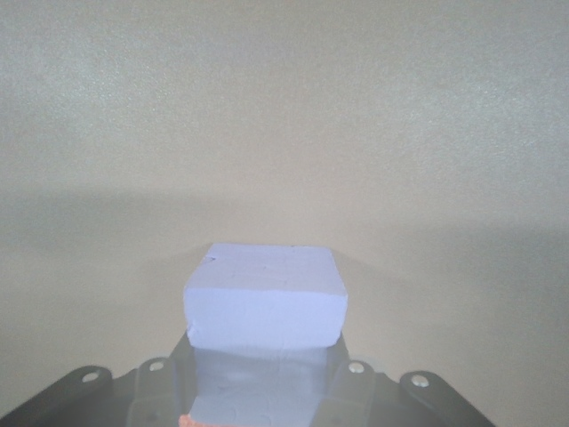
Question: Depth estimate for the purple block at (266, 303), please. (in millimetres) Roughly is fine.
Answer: 123

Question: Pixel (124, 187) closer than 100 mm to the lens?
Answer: No

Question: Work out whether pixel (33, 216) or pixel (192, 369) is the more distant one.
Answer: pixel (33, 216)

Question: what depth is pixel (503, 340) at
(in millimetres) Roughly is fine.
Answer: 183

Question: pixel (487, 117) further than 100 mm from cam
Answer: Yes

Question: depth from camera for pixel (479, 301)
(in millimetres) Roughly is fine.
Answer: 180

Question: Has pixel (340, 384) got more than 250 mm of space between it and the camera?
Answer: No

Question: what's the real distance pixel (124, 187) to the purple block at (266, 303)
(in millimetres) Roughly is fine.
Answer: 105

